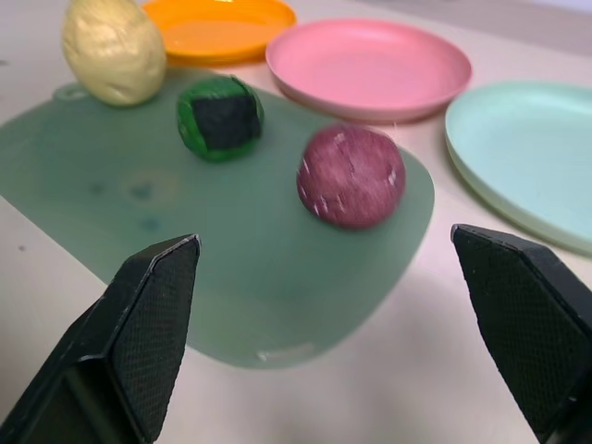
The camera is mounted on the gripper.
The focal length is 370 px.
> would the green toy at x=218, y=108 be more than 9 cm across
no
